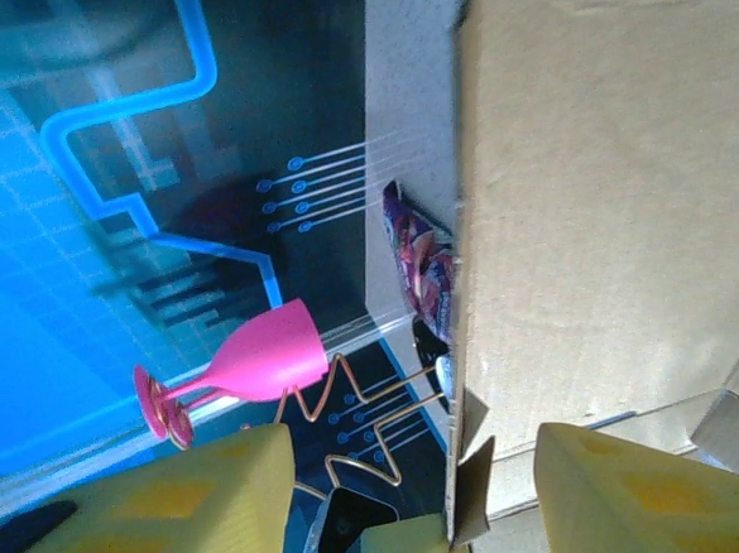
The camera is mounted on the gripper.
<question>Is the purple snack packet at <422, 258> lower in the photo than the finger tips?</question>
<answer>No</answer>
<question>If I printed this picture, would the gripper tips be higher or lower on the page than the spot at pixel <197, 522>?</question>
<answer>Higher</answer>
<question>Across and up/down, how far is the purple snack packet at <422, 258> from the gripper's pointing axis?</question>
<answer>Right by 12 mm, down by 121 mm</answer>
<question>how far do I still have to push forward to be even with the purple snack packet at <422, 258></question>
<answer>About 341 mm</answer>
